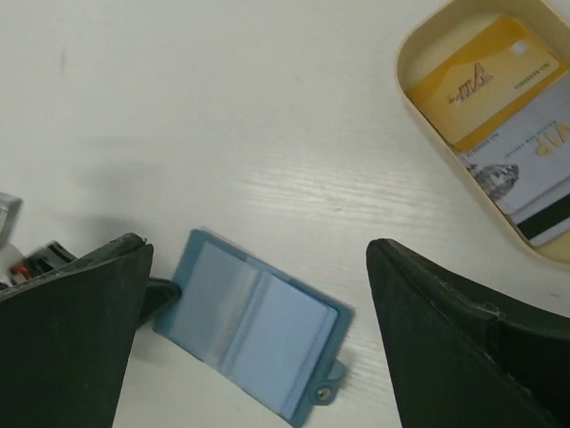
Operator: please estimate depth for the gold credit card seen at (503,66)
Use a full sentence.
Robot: In camera coordinates, the gold credit card seen at (503,66) has a depth of 0.287 metres.
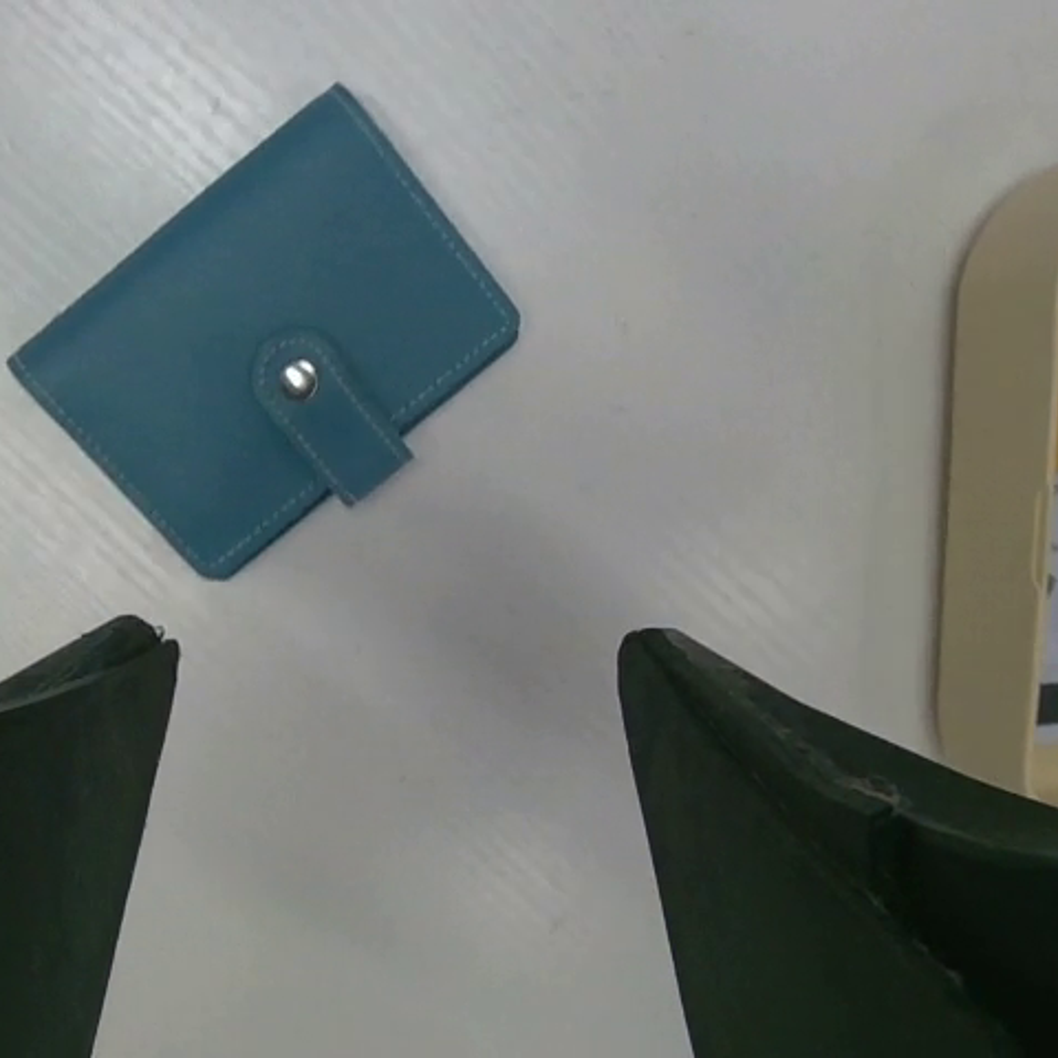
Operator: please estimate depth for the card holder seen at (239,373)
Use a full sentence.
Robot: In camera coordinates, the card holder seen at (239,373) has a depth of 0.231 metres.
